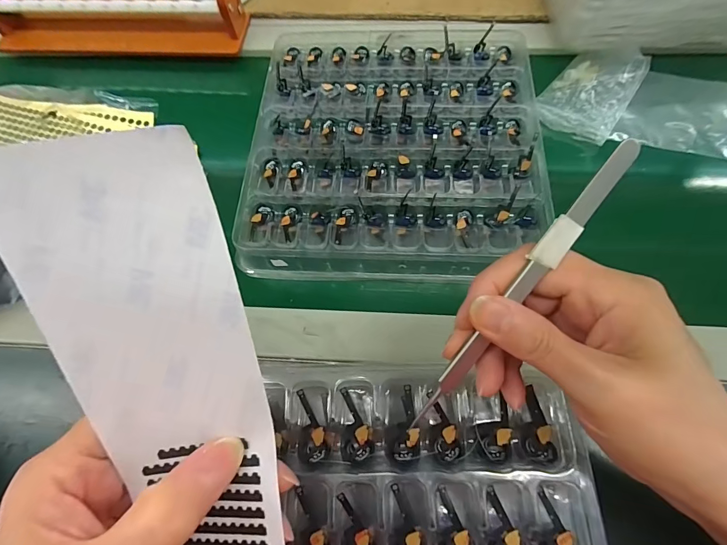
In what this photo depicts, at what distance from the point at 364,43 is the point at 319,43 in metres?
0.05

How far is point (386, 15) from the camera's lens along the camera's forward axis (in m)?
0.43

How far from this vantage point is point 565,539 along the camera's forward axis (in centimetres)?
18.0

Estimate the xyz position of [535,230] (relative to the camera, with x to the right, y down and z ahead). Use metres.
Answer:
(0.140, -0.034, 0.301)

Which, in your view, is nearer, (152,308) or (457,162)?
(152,308)

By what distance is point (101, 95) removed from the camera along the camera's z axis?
1.259 feet

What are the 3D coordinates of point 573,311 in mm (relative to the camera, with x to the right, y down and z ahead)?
(88, 16, 155)

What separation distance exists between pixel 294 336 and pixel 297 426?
9.7 centimetres

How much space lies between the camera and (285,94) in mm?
365

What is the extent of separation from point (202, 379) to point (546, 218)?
0.27m

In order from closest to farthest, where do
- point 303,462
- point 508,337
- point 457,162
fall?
point 508,337 < point 303,462 < point 457,162

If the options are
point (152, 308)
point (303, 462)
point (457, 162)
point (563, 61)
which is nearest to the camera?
point (152, 308)

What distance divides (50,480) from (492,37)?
458 millimetres

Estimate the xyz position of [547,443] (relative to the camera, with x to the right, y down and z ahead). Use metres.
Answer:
(0.098, 0.092, 0.198)

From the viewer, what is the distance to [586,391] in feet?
0.46

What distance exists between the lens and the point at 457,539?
18.4 centimetres

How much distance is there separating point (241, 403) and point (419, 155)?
0.27 m

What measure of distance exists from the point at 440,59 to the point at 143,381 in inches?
15.17

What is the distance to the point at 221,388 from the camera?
0.438 ft

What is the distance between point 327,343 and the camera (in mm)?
290

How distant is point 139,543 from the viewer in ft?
0.36

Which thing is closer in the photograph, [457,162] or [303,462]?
[303,462]

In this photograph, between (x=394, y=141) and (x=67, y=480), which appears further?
(x=394, y=141)
